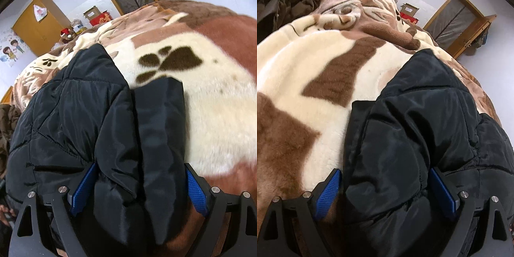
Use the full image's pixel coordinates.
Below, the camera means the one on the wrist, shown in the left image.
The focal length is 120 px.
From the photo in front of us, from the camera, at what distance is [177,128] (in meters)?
0.097

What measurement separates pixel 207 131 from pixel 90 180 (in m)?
0.114

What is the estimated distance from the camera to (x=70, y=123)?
11.8 cm

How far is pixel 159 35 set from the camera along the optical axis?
21.8 cm

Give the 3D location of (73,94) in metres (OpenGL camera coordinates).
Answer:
(-0.064, 0.039, -0.126)

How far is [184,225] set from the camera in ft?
0.247

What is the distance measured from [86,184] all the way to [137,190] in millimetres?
40

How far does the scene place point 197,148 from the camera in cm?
10.0

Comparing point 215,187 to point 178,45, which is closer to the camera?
point 215,187

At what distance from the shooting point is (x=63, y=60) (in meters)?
0.521

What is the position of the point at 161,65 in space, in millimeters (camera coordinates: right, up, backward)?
(51, 103, -175)

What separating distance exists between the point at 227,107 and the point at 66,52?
98.0cm

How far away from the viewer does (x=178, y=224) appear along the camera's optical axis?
0.068 meters

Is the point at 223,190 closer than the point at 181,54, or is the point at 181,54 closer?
the point at 223,190

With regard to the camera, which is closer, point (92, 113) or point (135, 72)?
point (92, 113)

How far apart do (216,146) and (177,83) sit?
0.245 ft

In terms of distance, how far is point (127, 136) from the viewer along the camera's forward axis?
0.324 feet
